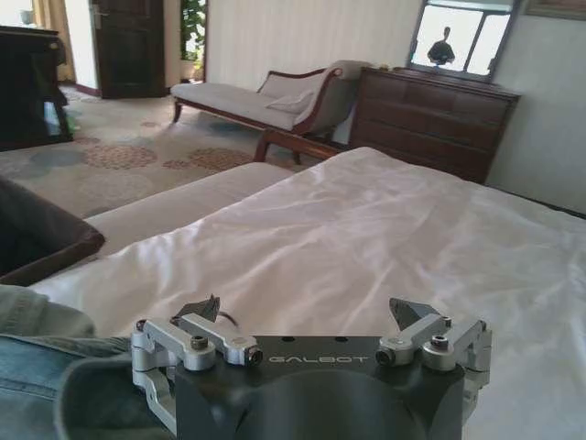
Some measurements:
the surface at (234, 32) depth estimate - 4.00 metres.
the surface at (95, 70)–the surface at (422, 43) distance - 3.56 metres.
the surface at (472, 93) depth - 2.56 metres.
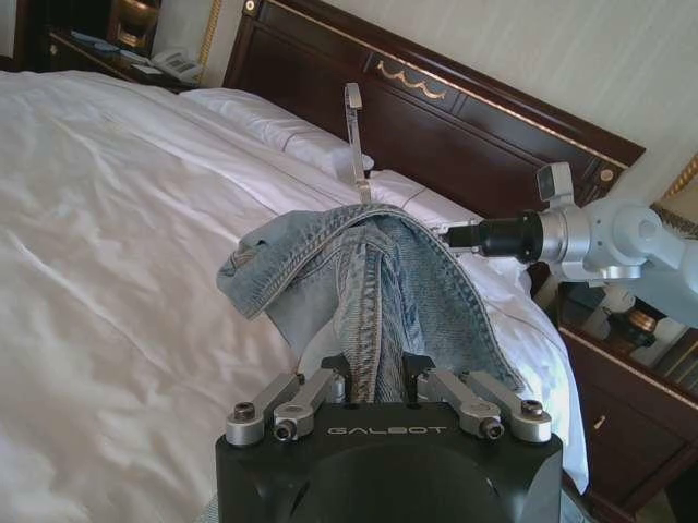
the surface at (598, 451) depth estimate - 1.53 metres.
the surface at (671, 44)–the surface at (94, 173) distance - 1.99 metres.
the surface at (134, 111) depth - 1.32 metres.
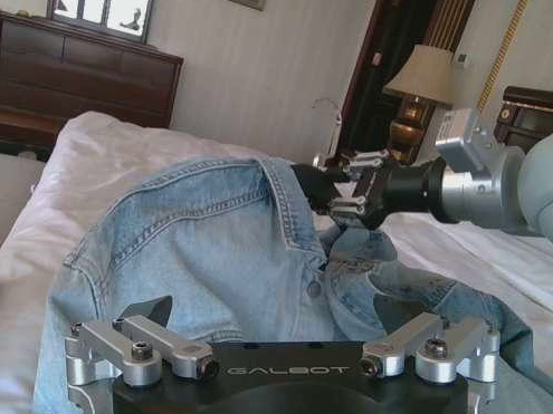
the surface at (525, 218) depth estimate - 0.39 metres.
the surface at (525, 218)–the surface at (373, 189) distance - 0.15 metres.
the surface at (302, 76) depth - 3.77 metres.
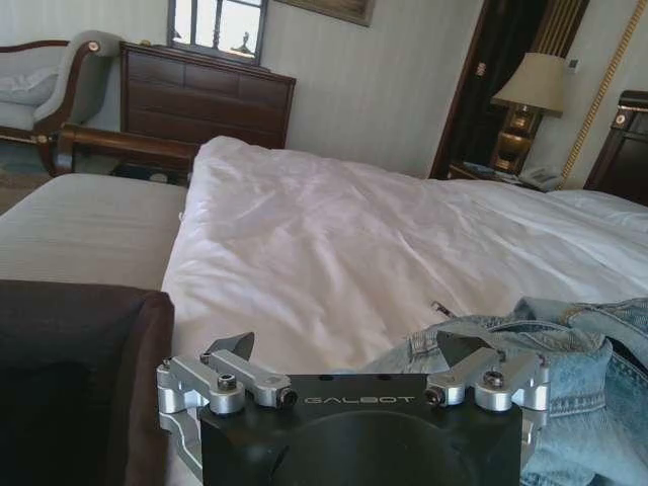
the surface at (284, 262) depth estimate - 0.67 metres.
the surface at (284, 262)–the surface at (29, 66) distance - 3.06 metres.
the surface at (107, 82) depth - 2.97 metres.
